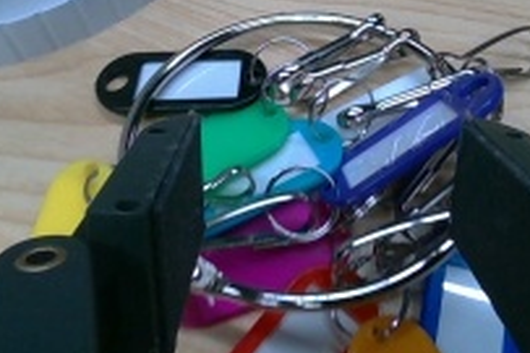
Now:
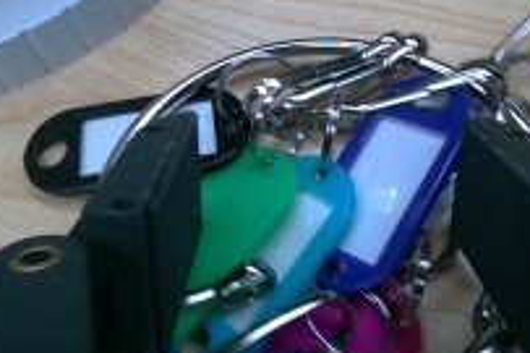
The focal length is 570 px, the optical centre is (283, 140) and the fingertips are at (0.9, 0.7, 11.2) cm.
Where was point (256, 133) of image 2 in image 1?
[267, 91]
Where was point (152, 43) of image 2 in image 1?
[168, 14]
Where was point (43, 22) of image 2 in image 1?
out of view
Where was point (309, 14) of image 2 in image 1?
out of view
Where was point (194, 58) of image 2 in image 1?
[202, 25]
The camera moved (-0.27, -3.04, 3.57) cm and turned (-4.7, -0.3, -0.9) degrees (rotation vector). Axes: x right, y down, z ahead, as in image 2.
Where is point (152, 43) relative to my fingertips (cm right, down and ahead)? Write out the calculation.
Same point in image 1: (168, 14)
Lens distortion: small
Without the rotation = (168, 14) rotated by (4.7, 0.3, 0.9) degrees = (171, -38)
Disparity in y = -38 − 43 = -81 px
Pixels from centre = -38 − 140 = -178 px
Depth = (focal length × move down − pixels from centre × move ahead) / disparity = (570 × (-3.04) − (-178) × 3.57) / (-81) = (-1732.8 − (-635.46)) / (-81) = -1097.34 / (-81) = 13.5 cm
Right of the camera = (x − centre x) × depth / focal length = (152 − 283) × 13.5 / 570 = -3.1 cm
Down from the camera = (y − centre y) × depth / focal length = (43 − 140) × 13.5 / 570 = -2.3 cm
From the fingertips = (right, down, depth) − fingertips = (-3.1, -2.3, 13.5) − (0.9, 0.7, 11.2) = (-4.0, -3.0, 2.3) cm
Between the fingers? no
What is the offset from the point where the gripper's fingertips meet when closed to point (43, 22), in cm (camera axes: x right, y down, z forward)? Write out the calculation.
Same point in image 1: out of view, so can't triangulate
Depth ≈ 12.1 cm
Right of the camera = (x − centre x) × depth / focal length = (43 − 283) × 12.1 / 570 = -5.1 cm
Down from the camera = (y − centre y) × depth / focal length = (22 − 140) × 12.1 / 570 = -2.5 cm
From the fingertips = (right, down, depth) − fingertips = (-5.1, -2.5, 12.1) − (0.9, 0.7, 11.2) = (-6.0, -3.2, 0.9) cm
Between the fingers? no
